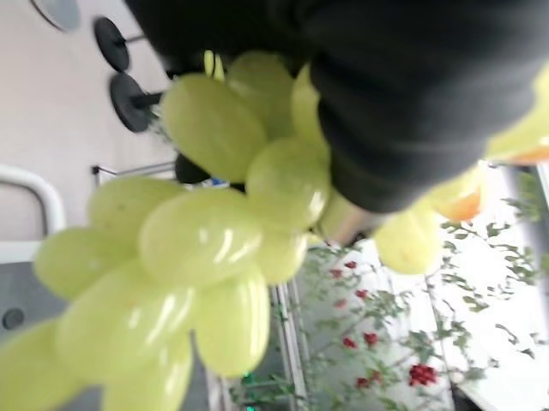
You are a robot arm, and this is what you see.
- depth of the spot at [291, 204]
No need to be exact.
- That's 70 millimeters.
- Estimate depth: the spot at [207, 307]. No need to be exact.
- About 76 millimeters from the camera.
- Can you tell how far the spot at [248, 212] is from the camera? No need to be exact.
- Somewhere near 72 millimeters.
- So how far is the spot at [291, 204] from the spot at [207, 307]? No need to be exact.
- It comes to 38 millimeters.
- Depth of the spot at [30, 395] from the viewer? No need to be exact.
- I'd say 62 millimeters.
